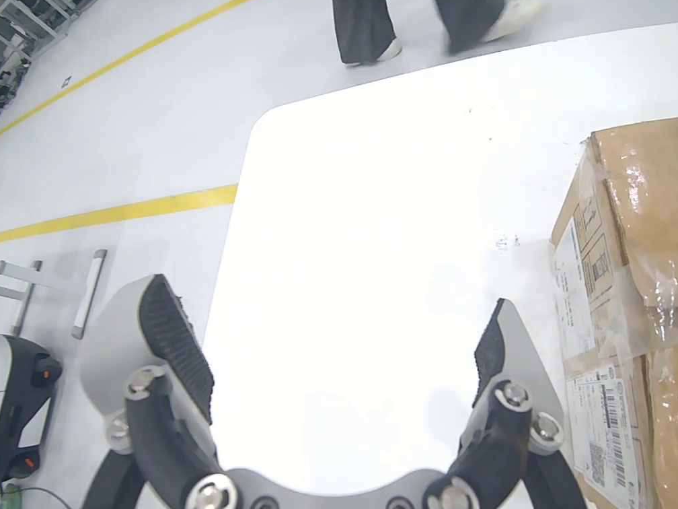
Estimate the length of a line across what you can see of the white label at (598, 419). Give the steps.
Actual size ≈ 8.0 cm
Endpoints: (591, 371), (611, 501)
Size in pixels = √((611 − 591)² + (501 − 371)²) = 132 px
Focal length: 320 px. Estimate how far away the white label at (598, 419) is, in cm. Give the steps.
Depth = focal length × actual size ÷ size in pixels = 320 × 8.0 ÷ 132 = 19.4 cm
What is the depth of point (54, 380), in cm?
153.6
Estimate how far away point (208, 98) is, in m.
1.713
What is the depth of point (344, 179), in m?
0.461
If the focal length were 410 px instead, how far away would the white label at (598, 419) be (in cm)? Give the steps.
Depth = focal length × actual size ÷ size in pixels = 410 × 8.0 ÷ 132 = 24.8 cm
